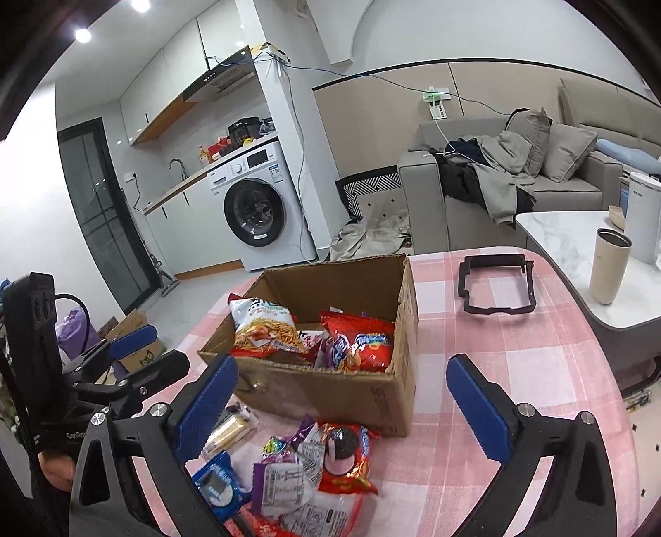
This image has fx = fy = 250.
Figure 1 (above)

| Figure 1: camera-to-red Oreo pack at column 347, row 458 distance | 19.2 cm |
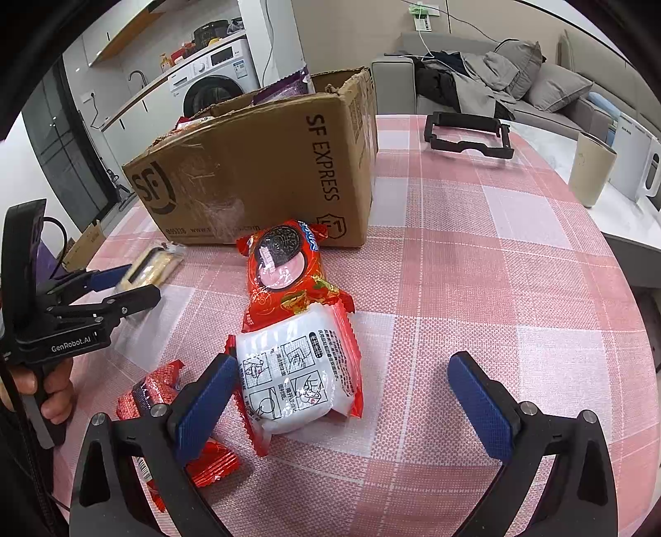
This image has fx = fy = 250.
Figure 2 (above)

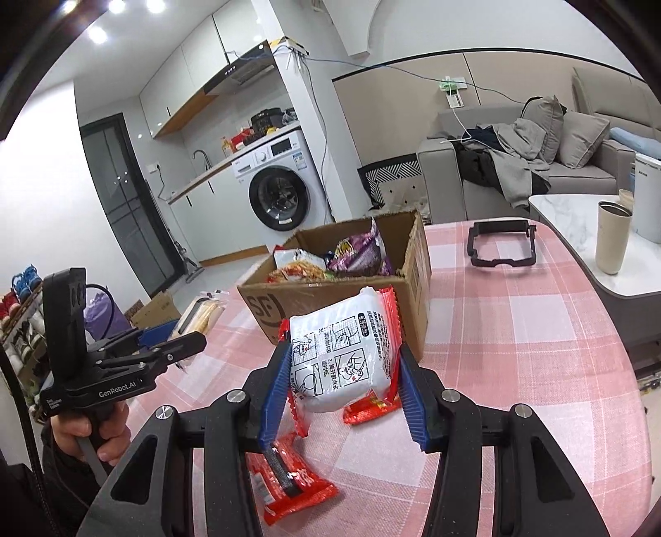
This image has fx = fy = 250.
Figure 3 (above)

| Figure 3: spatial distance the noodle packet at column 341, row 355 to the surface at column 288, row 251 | 29.6 cm |
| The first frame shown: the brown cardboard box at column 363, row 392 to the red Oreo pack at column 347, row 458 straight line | 7.7 cm |
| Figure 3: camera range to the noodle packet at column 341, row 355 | 10.2 cm |
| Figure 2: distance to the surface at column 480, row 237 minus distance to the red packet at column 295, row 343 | 7.2 cm |
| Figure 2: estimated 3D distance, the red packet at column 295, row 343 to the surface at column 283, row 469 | 7.4 cm |
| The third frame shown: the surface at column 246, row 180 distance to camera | 190.2 cm |
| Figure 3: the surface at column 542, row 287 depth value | 28.6 cm |
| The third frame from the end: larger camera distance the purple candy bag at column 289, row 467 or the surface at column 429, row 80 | The surface at column 429, row 80 |
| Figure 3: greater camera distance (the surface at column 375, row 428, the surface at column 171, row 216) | The surface at column 171, row 216 |
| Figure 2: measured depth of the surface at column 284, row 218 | 17.6 cm |
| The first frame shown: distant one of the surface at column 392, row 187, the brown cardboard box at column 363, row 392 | The surface at column 392, row 187 |
